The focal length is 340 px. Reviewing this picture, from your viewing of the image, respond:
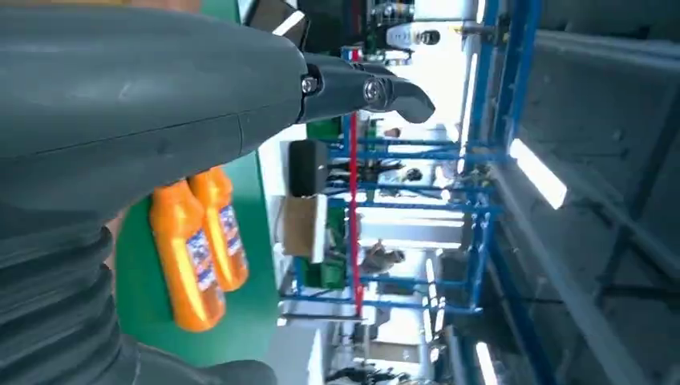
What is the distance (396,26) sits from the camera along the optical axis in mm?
3511

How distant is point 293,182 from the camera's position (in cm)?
121.2
